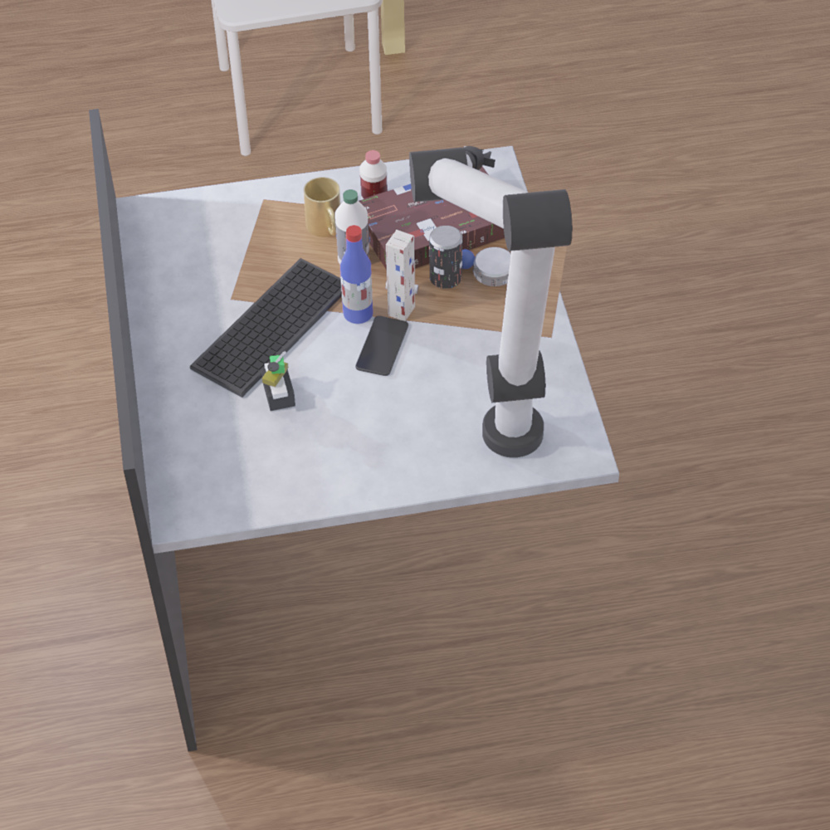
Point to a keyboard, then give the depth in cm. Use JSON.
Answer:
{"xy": [269, 327], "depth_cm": 344.3}

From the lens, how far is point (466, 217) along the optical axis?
358.2cm

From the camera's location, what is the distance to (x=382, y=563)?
157.51 inches

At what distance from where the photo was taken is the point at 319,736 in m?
3.72

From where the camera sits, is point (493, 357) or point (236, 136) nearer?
point (493, 357)

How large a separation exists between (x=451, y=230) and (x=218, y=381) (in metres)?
0.56

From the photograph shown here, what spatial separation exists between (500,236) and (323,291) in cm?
39.8

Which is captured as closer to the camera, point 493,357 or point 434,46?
point 493,357

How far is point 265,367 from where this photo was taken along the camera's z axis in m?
3.38

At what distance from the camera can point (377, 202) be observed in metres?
3.61

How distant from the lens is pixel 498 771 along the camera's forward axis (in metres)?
3.66

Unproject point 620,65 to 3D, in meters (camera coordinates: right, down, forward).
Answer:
(0.607, -1.034, 5.127)

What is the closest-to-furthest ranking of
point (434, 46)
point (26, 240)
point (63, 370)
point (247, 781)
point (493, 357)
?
point (493, 357)
point (247, 781)
point (63, 370)
point (26, 240)
point (434, 46)

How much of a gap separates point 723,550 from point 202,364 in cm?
135.8

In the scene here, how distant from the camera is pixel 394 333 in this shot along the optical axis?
3.44 meters

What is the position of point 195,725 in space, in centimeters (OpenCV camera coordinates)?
(-47.3, 66.8, 373.9)

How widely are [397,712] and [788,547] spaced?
1.00 m

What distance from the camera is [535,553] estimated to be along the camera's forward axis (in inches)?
158.08
